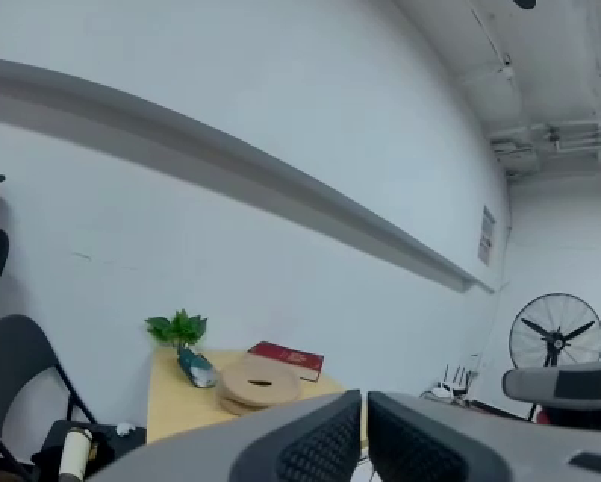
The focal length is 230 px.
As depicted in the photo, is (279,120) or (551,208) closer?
(279,120)

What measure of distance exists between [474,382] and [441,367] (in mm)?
779

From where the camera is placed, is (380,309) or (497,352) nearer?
(380,309)

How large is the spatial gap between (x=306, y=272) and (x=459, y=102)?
6.717 ft

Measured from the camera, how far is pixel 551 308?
1.015 metres

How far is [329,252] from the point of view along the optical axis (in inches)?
44.44

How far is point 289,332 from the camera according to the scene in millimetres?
1015

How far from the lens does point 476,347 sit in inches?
74.27

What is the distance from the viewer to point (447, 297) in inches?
66.34

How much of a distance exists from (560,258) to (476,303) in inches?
47.01

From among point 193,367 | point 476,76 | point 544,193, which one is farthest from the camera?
point 544,193

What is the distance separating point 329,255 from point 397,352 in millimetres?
899

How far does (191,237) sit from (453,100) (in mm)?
2166

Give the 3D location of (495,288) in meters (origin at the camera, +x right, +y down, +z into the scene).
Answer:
(2.238, 0.497, 1.978)

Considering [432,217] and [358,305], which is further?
[432,217]

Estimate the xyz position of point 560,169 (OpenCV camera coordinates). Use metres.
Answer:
(3.105, -1.104, 1.680)

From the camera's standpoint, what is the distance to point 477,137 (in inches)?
70.55

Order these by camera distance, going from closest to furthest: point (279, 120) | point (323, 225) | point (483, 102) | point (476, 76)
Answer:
point (279, 120) < point (323, 225) < point (476, 76) < point (483, 102)

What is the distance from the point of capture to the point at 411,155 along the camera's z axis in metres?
1.228

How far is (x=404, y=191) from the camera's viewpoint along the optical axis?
118.3 centimetres

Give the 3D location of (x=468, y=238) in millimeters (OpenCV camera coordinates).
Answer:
(1402, -64, 1601)

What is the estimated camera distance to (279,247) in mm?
1014

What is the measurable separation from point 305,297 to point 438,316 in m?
1.306
